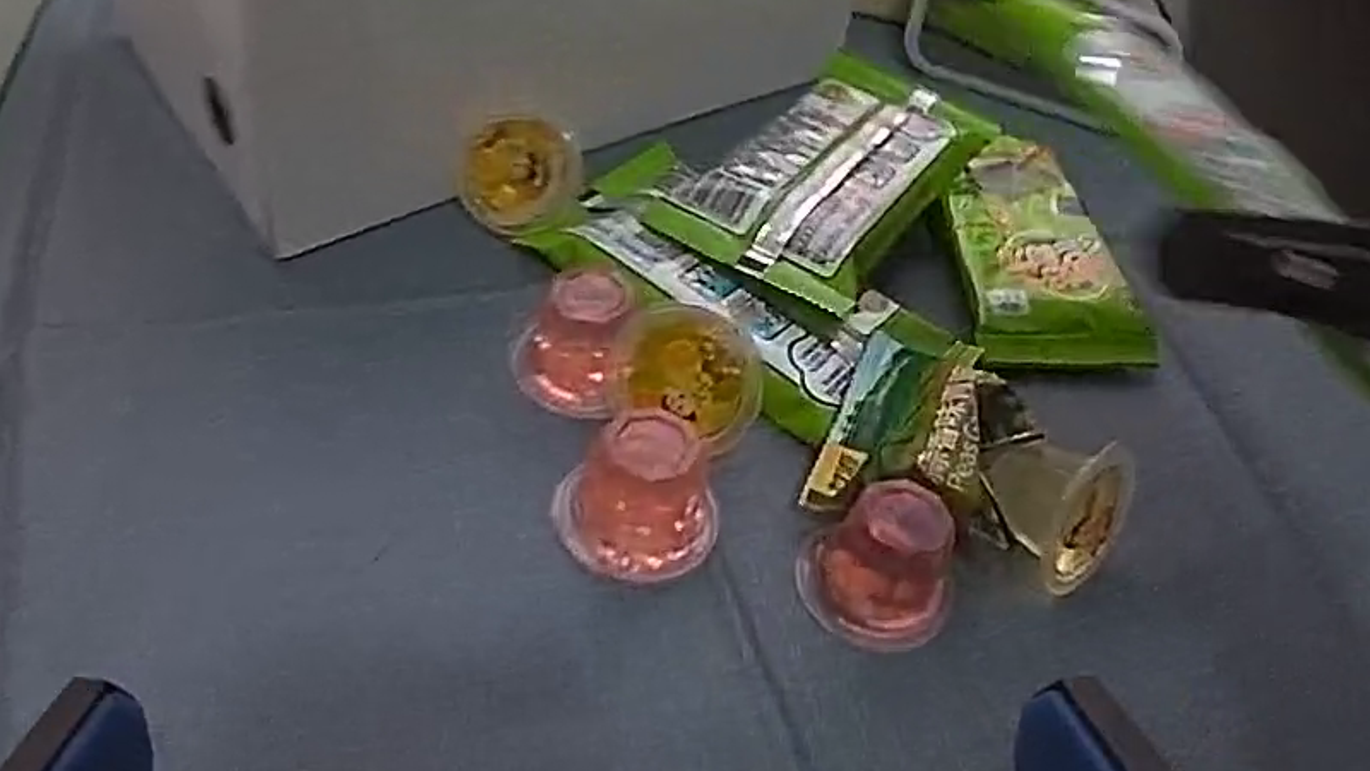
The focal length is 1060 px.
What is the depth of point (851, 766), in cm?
25.2
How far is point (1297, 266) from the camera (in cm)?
16.2
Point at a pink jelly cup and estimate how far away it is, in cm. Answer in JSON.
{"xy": [632, 508], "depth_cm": 28.1}
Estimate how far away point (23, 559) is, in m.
0.27
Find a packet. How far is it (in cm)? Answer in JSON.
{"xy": [1042, 283], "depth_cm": 36.7}
